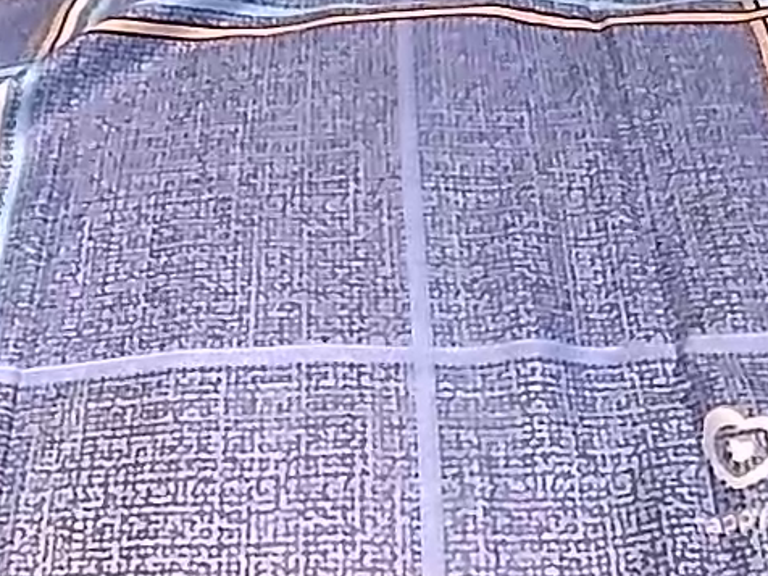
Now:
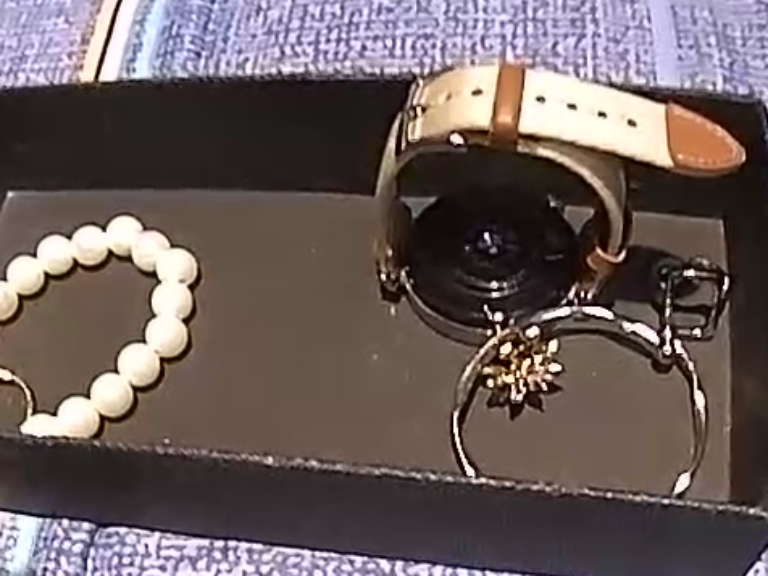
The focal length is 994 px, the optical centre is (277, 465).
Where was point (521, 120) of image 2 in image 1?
out of view
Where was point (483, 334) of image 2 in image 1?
out of view
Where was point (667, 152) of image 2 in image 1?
out of view
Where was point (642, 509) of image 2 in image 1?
out of view
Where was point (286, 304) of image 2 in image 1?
out of view
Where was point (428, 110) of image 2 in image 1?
out of view
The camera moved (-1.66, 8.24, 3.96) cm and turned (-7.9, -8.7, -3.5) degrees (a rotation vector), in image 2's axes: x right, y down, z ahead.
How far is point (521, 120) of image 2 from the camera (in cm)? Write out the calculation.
In image 1: out of view, so can't triangulate
Depth ≈ 17.0 cm
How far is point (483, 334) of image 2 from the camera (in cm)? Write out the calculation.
In image 1: out of view, so can't triangulate
Depth ≈ 21.9 cm
